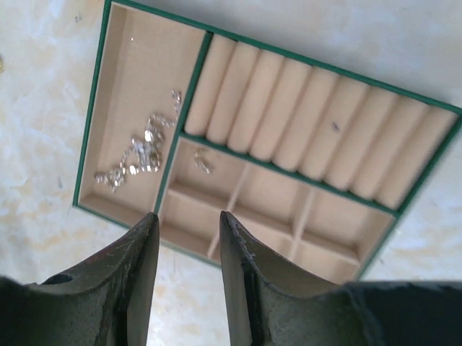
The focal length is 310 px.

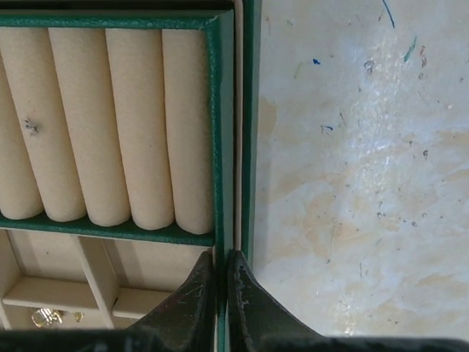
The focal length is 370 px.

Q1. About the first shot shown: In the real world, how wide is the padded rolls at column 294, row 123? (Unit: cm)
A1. 1.4 cm

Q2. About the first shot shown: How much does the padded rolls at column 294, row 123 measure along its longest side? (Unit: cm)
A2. 6.1 cm

